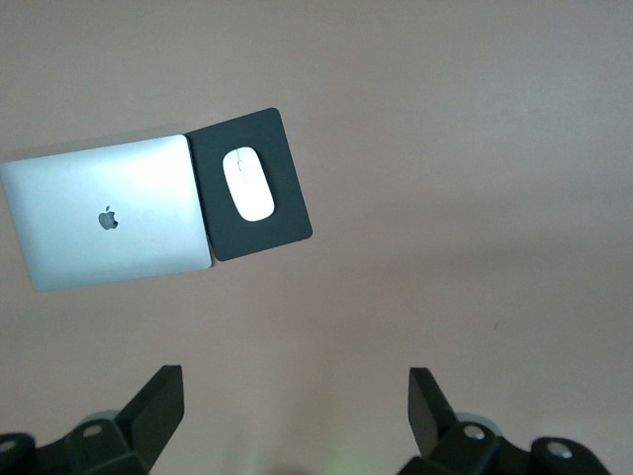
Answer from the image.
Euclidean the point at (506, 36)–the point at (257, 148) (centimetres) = 40.5
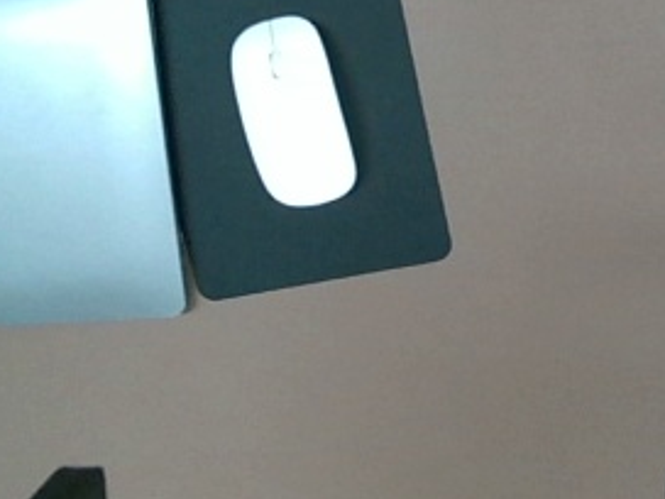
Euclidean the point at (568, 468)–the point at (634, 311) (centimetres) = 11.0
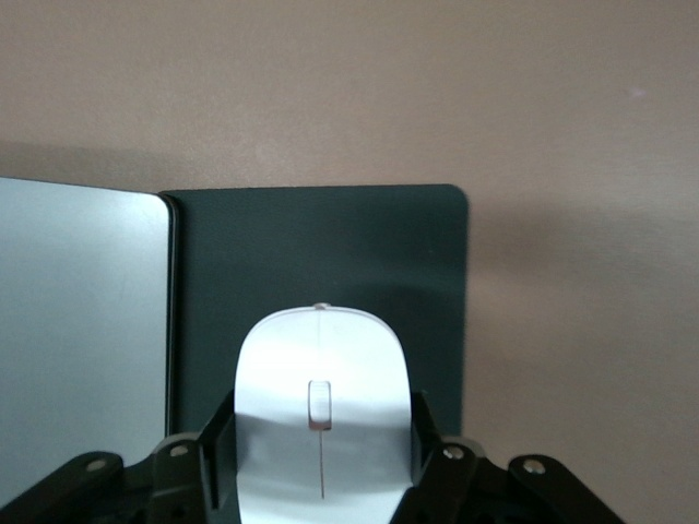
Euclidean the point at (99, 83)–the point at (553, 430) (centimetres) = 29.4
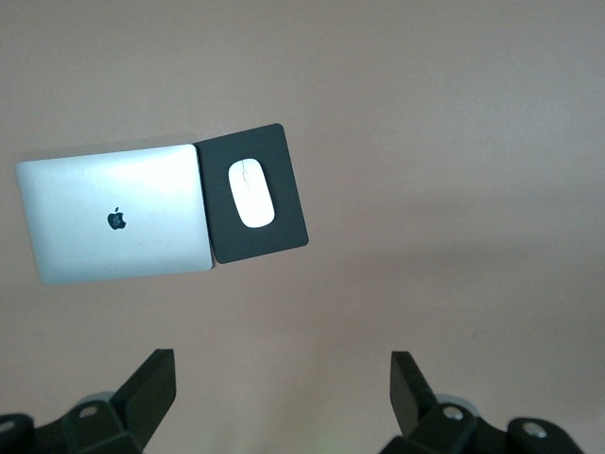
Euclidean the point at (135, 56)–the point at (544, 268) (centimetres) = 77.2
